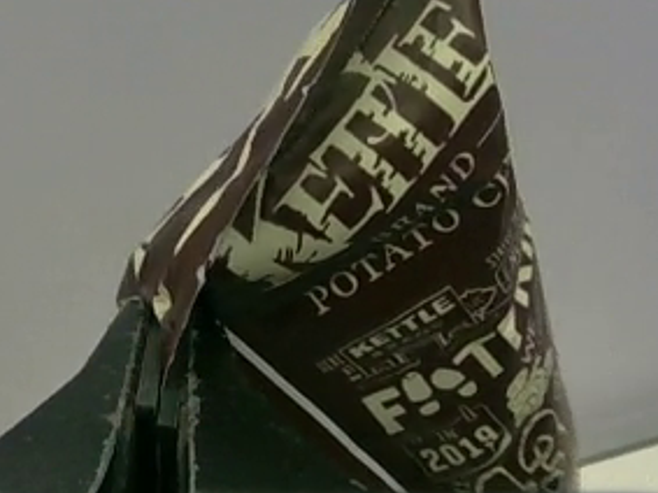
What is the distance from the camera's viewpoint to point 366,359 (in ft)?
0.491

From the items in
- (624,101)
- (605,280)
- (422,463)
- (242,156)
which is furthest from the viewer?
(605,280)

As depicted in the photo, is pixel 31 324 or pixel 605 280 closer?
pixel 31 324

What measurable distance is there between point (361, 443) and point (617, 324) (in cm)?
72.1

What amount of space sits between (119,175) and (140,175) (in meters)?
0.013

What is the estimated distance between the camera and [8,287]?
54.5 cm

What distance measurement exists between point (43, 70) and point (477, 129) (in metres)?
0.384

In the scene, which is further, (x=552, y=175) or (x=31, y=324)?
(x=552, y=175)

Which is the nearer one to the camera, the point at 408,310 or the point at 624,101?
the point at 408,310

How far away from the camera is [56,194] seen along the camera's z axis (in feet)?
1.708

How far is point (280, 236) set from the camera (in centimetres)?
13.7

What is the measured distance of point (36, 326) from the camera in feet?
1.873

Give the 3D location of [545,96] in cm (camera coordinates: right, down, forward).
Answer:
(14.5, -10.2, 63.3)

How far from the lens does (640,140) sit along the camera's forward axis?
702mm

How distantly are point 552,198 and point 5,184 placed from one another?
40.1cm

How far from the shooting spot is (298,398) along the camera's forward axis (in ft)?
0.491

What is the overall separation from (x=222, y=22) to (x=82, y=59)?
8.1 centimetres

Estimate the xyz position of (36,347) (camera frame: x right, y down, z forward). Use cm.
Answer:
(-19.3, 6.7, 58.2)

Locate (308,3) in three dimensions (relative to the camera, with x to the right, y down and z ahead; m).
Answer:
(-0.013, -0.138, 0.515)

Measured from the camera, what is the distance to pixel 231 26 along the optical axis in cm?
50.3

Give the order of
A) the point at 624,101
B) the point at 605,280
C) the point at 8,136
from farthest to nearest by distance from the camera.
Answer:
the point at 605,280 → the point at 624,101 → the point at 8,136

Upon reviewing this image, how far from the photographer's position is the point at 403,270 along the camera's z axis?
144 millimetres

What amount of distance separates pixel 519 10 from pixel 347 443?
0.477 m
